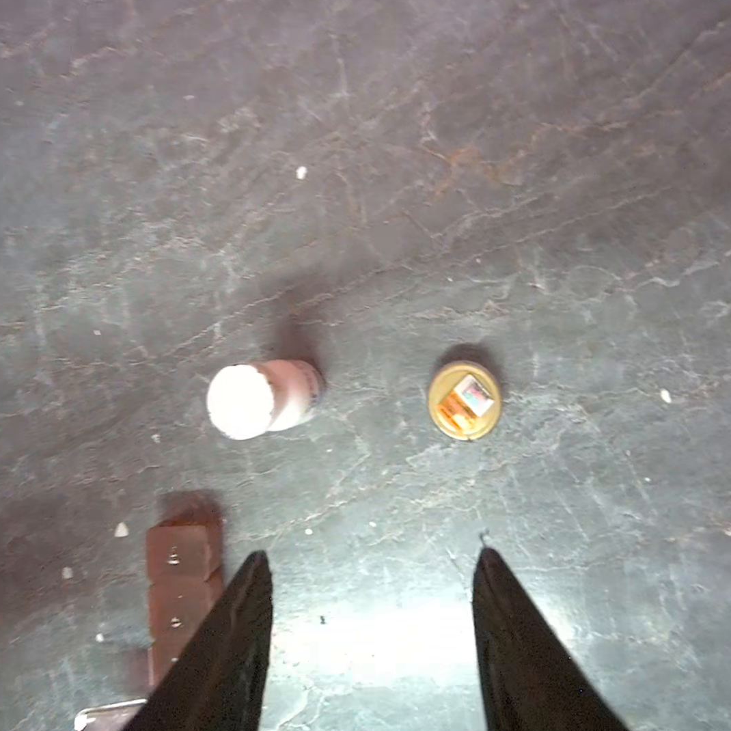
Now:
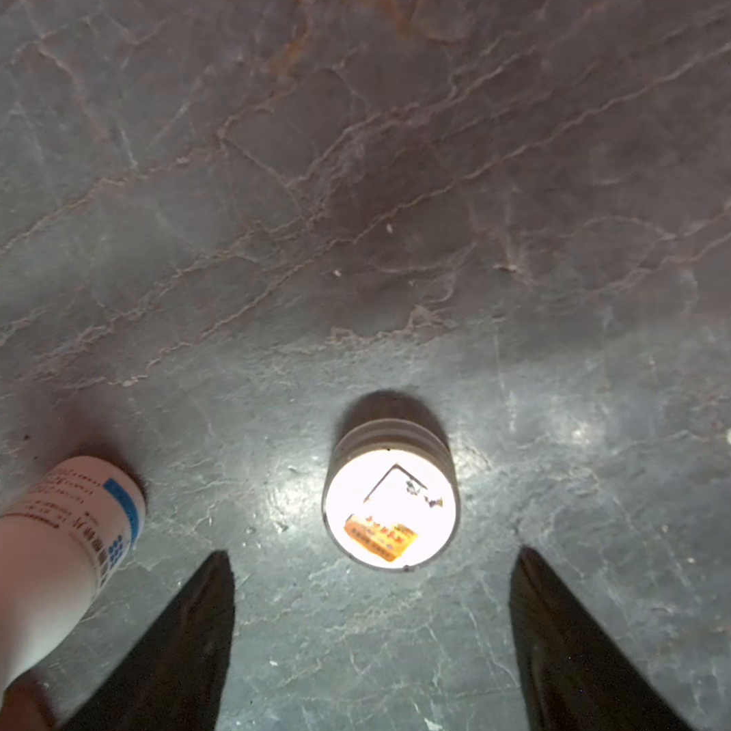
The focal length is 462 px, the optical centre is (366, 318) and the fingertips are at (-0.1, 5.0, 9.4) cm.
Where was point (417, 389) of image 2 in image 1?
[483, 345]
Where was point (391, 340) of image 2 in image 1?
[473, 316]
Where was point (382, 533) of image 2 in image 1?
[458, 411]
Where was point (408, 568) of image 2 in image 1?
[470, 440]
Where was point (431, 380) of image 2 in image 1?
[492, 340]
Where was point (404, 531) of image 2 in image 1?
[470, 413]
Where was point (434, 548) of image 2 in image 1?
[485, 431]
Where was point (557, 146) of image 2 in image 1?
[561, 231]
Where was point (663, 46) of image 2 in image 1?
[609, 194]
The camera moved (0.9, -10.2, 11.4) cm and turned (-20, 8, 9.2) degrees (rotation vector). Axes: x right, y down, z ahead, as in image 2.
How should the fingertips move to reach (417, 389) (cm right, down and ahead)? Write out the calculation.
In image 1: (483, 345)
Lens distortion: small
Corrected for the turn = (483, 345) rotated by (20, -8, -9.2) degrees = (409, 167)
Shift in y = 167 - 389 = -222 px
Pixels from centre = 167 - 318 = -151 px
Depth = (focal length * move down - pixels from centre * move ahead) / shift = (462 * (-10.2) - (-151) * 11.4) / (-222) = (-4712.4 - (-1721.4)) / (-222) = -2991 / (-222) = 13.5 cm
Right of the camera = (x - centre x) * depth / focal length = (417 - 366) * 13.5 / 462 = 1.5 cm
Down from the camera = (y - centre y) * depth / focal length = (389 - 318) * 13.5 / 462 = 2.1 cm
From the fingertips = (right, down, depth) - fingertips = (1.5, 2.1, 13.5) - (-0.1, 5.0, 9.4) = (1.6, -2.9, 4.1) cm
Between the fingers? no
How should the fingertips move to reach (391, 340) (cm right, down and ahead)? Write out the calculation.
In image 1: (473, 316)
Lens distortion: small
Corrected for the turn = (473, 316) rotated by (20, -8, -9.2) degrees = (396, 137)
Shift in y = 137 - 340 = -203 px
Pixels from centre = 137 - 318 = -181 px
Depth = (focal length * move down - pixels from centre * move ahead) / shift = (462 * (-10.2) - (-181) * 11.4) / (-203) = (-4712.4 - (-2063.4)) / (-203) = -2649 / (-203) = 13.0 cm
Right of the camera = (x - centre x) * depth / focal length = (391 - 366) * 13.0 / 462 = 0.7 cm
Down from the camera = (y - centre y) * depth / focal length = (340 - 318) * 13.0 / 462 = 0.6 cm
From the fingertips = (right, down, depth) - fingertips = (0.7, 0.6, 13.0) - (-0.1, 5.0, 9.4) = (0.8, -4.4, 3.6) cm
Between the fingers? no
